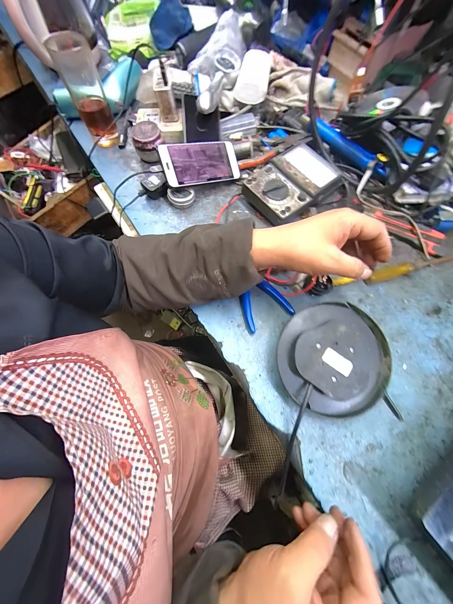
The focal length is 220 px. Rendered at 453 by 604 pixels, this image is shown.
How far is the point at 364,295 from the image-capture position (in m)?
0.385

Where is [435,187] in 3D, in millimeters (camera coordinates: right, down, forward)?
(372, -203, 398)

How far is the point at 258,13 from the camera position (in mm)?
510

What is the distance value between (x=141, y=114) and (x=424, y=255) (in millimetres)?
648

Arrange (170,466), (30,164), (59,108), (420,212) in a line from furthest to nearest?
(30,164)
(59,108)
(420,212)
(170,466)

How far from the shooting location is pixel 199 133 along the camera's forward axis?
494 mm

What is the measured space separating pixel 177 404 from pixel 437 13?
0.922m

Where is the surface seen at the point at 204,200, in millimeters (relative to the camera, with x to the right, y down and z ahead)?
(-44, -207, 455)

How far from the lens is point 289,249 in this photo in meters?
0.255

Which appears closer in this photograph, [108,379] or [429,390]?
[108,379]

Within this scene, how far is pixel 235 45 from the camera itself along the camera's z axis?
530 millimetres

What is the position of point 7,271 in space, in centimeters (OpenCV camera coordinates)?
(-18.3, -2.5, 18.6)

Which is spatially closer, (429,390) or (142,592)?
(142,592)

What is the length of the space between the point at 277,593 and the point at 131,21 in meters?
1.025

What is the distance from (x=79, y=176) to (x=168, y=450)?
703 millimetres

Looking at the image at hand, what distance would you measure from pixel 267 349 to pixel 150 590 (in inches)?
10.38

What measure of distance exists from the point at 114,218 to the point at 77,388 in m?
0.383

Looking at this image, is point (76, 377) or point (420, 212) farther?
point (420, 212)

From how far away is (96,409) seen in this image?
20.7cm

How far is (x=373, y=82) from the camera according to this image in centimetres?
55.1

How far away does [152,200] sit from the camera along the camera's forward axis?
0.444 metres

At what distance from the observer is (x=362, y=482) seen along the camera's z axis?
0.944 feet

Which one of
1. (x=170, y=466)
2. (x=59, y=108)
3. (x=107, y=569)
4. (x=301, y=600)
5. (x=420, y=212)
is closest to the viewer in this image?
(x=107, y=569)
